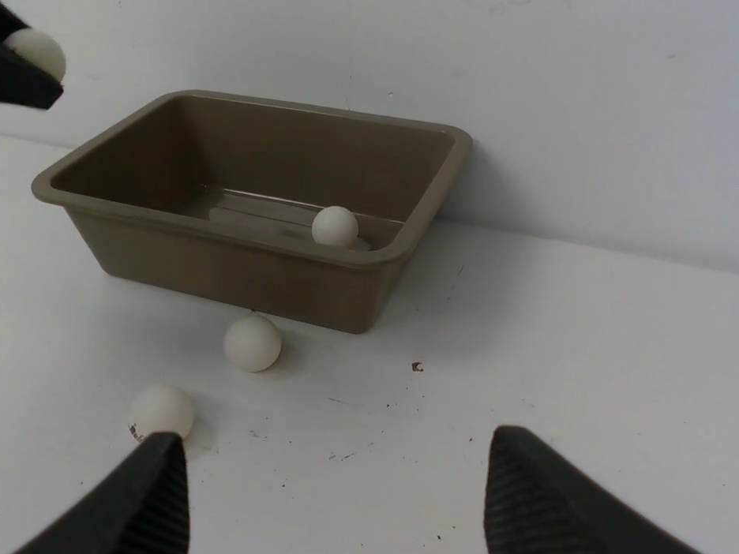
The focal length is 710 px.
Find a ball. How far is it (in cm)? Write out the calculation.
Pixel: (254, 334)
Endpoints: (232, 363), (273, 323)
Size in pixels = sqrt((273 - 232)**2 + (363 - 323)**2) = 57 px
True size ~ 4.0 cm
Depth = focal length * true size / size in pixels = 710 * 4.0 / 57 = 49.8 cm
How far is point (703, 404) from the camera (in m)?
0.481
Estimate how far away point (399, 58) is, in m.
0.619
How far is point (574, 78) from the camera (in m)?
0.572
